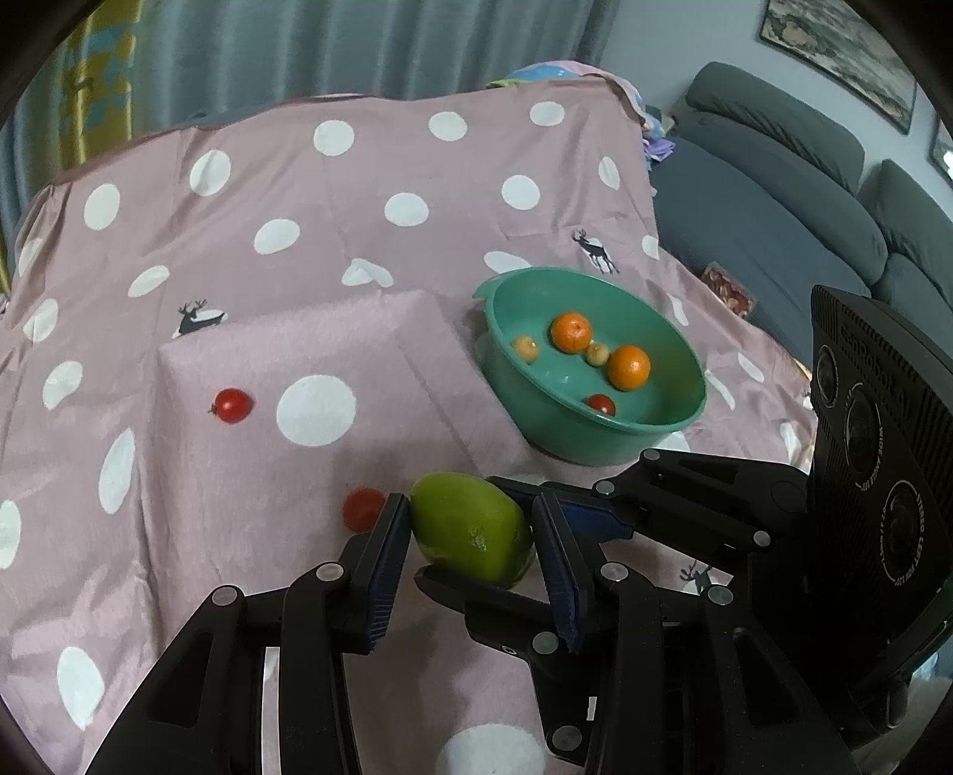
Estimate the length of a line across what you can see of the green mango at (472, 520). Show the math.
Real size ≈ 3.1 cm
Edge pixels: (456, 570), (486, 481)
Apparent size = √((486 - 456)² + (570 - 481)²) = 94 px
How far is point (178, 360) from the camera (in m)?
0.249
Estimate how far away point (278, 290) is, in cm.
36.1
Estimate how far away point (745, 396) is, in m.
0.445
